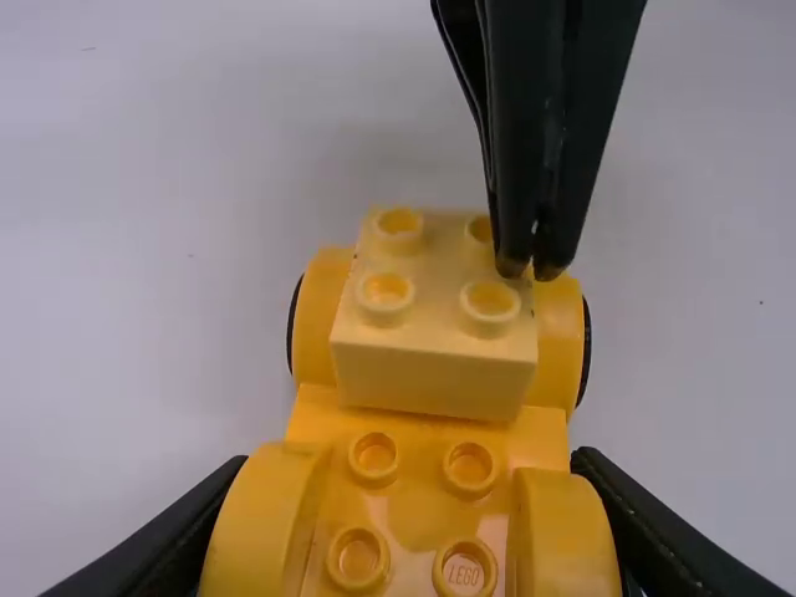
Q: How wide does the hand have to open to take the pale yellow square plastic block? Answer in m.
A: 0.033 metres.
